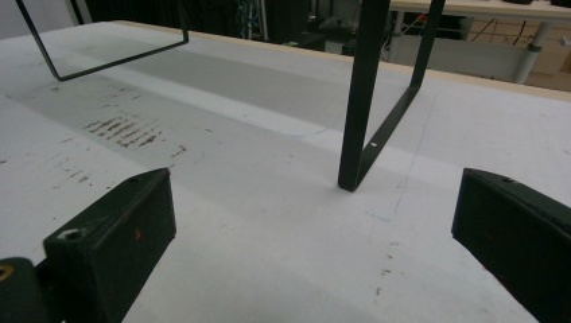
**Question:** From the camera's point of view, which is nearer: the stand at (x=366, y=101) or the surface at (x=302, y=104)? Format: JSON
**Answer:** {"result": "stand at (x=366, y=101)"}

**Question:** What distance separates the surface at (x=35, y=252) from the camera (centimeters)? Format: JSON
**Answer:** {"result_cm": 14.7}

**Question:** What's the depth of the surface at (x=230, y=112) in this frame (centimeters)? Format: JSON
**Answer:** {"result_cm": 27.6}

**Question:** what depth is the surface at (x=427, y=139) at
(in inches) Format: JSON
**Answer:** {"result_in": 9.3}

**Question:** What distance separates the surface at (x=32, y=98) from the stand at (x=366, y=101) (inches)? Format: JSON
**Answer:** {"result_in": 13.6}

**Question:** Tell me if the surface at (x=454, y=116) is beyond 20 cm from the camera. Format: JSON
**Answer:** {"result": true}

